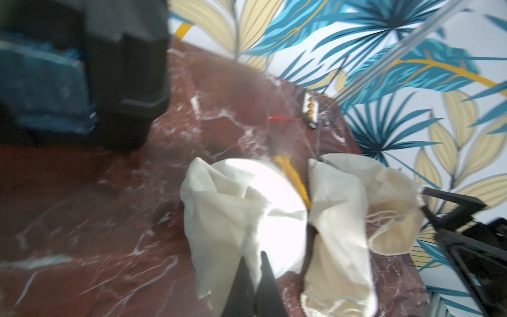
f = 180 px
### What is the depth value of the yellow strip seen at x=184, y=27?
37.6 cm

